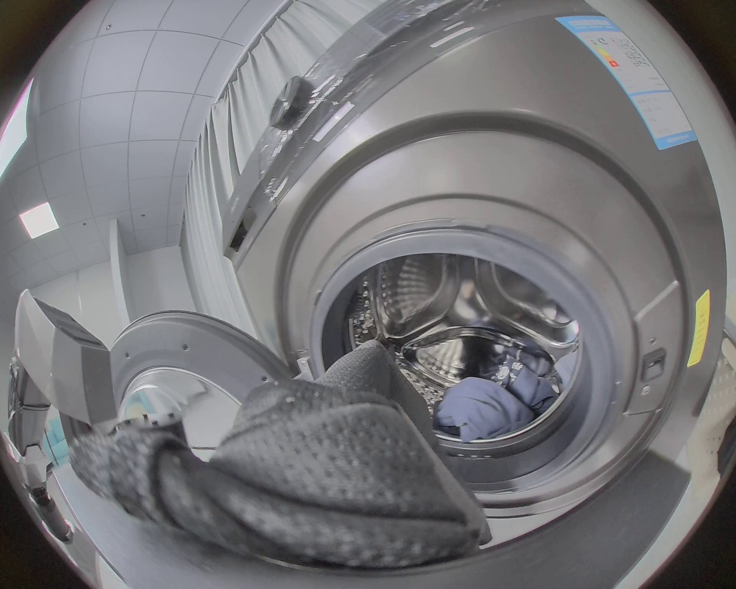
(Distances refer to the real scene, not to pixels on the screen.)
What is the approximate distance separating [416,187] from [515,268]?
8.5 cm

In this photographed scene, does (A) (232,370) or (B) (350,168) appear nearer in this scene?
(B) (350,168)

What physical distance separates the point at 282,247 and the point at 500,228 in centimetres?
21.5

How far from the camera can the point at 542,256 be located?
0.091 meters

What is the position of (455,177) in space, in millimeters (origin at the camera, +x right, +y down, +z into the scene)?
(56, -75, 111)

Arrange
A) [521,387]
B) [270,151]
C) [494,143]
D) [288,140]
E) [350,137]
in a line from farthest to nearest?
[521,387] → [270,151] → [288,140] → [350,137] → [494,143]

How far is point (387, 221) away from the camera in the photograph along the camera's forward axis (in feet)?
0.489

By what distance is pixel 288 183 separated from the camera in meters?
0.182

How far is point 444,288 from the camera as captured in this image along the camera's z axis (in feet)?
1.353

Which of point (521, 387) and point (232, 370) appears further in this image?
point (521, 387)

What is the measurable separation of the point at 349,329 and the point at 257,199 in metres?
0.221

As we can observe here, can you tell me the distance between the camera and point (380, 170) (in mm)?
137

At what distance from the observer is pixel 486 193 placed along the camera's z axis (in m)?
0.104

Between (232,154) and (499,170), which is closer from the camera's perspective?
(499,170)

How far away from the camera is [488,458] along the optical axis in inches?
7.61

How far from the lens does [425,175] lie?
12.1 cm

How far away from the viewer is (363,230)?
164 mm

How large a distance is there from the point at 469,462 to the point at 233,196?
1.770 ft

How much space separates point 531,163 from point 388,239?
107mm

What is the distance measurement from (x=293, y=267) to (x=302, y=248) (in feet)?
0.105

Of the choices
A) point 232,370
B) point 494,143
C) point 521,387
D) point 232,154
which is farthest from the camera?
point 232,154

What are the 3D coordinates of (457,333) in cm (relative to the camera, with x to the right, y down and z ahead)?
(20.2, 9.1, 42.7)

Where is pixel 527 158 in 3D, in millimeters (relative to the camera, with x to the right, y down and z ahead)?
(92, -78, 81)
